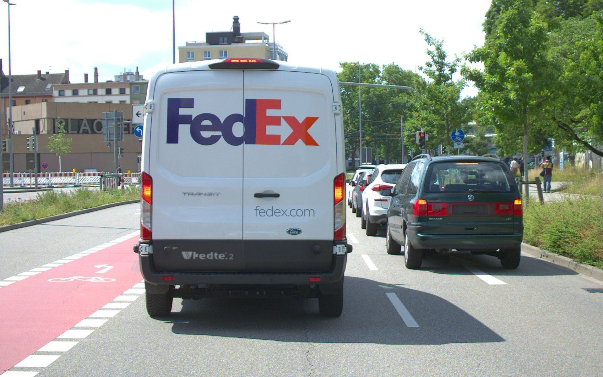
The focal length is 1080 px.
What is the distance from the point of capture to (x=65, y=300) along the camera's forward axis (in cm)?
1234

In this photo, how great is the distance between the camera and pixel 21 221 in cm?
2644

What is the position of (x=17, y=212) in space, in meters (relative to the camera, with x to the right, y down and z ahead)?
(-7.33, 0.72, 27.95)

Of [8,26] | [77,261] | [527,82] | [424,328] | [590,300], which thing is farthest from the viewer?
[8,26]

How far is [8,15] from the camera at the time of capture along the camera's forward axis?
29.1m

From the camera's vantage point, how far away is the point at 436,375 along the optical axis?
26.4ft

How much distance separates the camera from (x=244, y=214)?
983cm

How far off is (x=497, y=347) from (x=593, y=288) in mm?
5179

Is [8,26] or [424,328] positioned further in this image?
[8,26]

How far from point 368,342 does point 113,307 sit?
3.46 meters

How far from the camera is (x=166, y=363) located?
8.54 metres

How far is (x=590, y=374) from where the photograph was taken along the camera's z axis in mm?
8109

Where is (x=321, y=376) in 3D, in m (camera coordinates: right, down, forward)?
(0.16, 1.42, 8.01)

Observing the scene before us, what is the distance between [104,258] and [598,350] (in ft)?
34.7

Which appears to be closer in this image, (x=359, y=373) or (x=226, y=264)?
(x=359, y=373)

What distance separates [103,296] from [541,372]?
6164mm

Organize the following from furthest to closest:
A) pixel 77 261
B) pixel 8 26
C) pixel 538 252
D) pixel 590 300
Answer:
1. pixel 8 26
2. pixel 538 252
3. pixel 77 261
4. pixel 590 300

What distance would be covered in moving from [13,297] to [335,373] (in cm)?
589

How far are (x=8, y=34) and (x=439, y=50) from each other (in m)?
16.1

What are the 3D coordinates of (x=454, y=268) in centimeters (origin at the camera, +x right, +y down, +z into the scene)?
(242, 129, 1677)

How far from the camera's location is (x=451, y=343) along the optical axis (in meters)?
9.52

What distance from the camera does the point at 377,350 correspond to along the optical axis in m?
9.22
